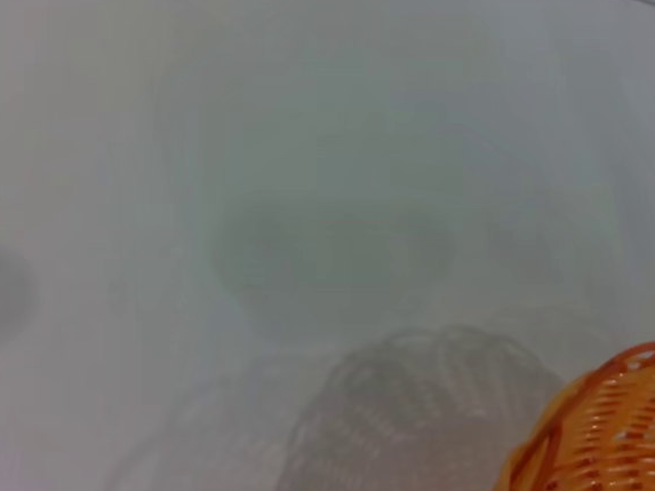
what depth is point <245, 76> at
A rough figure will do.
Its depth is about 28 centimeters.
what depth is point <303, 213> at
A rough figure will do.
Its depth is about 27 centimeters.
what depth is point <31, 172> at
A rough figure will do.
Its depth is about 21 centimeters.
what depth is point <346, 62> at
A rough figure will do.
Its depth is about 32 centimeters.
what depth is point <229, 286> at
A rough figure will do.
Its depth is about 24 centimeters.
what depth is point <218, 41> at
A rough figure will do.
Its depth is about 28 centimeters.
At what distance from the camera does point <452, 229> appear? A rough figure will do.
Somewhere near 32 centimeters.
